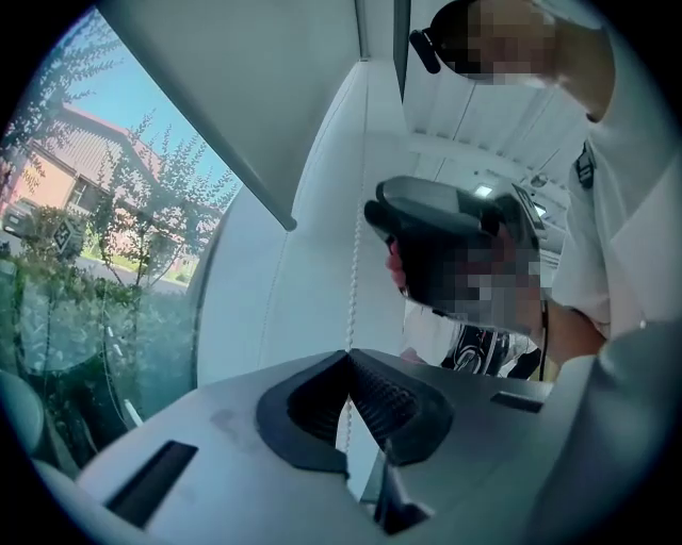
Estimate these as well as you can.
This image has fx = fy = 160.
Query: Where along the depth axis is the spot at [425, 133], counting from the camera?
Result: Looking through the camera, the spot at [425, 133] is about 107.4 centimetres away.
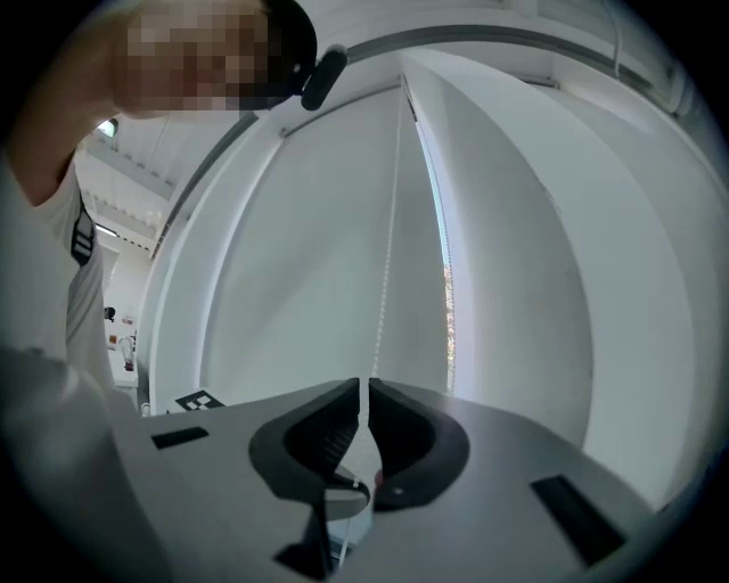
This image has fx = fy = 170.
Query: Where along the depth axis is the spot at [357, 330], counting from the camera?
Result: Looking through the camera, the spot at [357, 330] is about 28.5 centimetres away.
